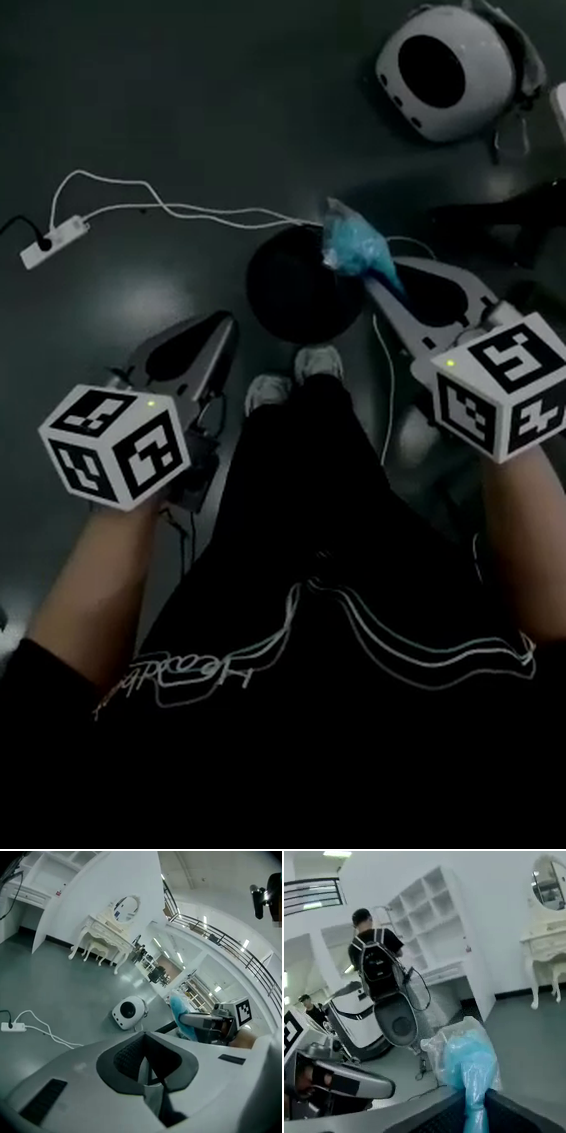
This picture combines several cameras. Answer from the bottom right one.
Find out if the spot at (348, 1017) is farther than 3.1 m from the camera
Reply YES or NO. NO
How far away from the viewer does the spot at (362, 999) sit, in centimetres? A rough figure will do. 211 cm
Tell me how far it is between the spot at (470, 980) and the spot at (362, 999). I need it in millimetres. 1449 mm
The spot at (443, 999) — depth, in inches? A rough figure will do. 82 in
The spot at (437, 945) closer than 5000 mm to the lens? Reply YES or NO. YES
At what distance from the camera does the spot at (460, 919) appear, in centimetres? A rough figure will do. 168 cm
